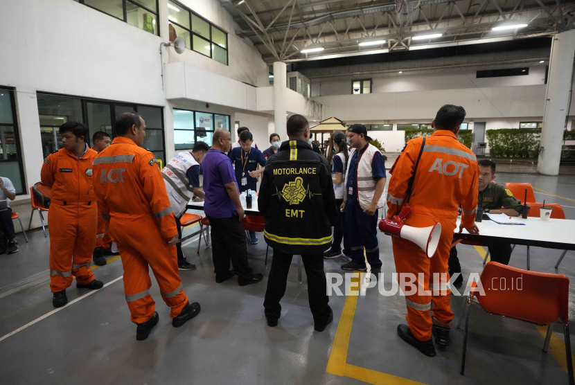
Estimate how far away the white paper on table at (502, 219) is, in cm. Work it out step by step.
Edges: (483, 214), (525, 224)
True size ≈ 44.8 cm
Size in pixels = √((525 − 483)² + (224 − 214)²) = 43 px
Focal length ≈ 280 px
Distance from the camera = focal length × true size ÷ size in pixels = 280 × 44.8 ÷ 43 = 291.7 cm
